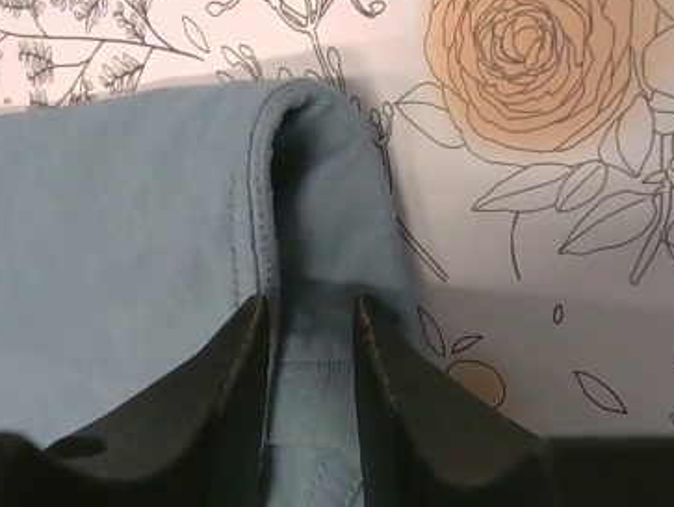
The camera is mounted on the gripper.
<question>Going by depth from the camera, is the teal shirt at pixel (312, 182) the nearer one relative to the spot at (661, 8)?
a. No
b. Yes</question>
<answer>a</answer>
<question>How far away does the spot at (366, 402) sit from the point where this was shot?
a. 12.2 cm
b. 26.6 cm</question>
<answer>a</answer>
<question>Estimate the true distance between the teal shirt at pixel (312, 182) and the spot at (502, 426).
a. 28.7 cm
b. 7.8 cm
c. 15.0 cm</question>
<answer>b</answer>
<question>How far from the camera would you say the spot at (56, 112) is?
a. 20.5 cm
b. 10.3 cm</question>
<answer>a</answer>
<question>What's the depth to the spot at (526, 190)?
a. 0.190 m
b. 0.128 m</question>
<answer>b</answer>
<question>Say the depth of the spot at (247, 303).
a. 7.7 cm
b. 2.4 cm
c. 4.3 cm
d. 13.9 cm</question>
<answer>d</answer>
